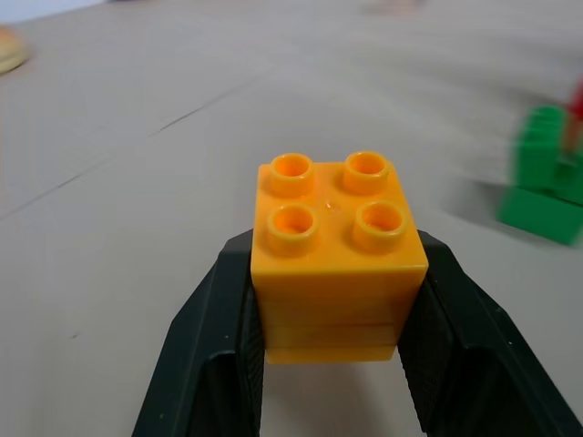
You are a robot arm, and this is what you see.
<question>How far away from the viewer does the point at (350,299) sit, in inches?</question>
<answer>Approximately 2.8in.</answer>
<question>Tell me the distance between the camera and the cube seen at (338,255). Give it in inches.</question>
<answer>Approximately 2.7in.</answer>
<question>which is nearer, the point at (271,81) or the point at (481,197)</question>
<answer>The point at (481,197).</answer>
